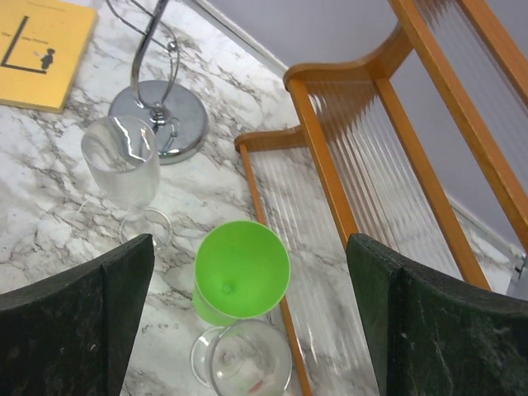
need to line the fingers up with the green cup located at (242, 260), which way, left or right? Left
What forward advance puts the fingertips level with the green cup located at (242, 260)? 0.088m
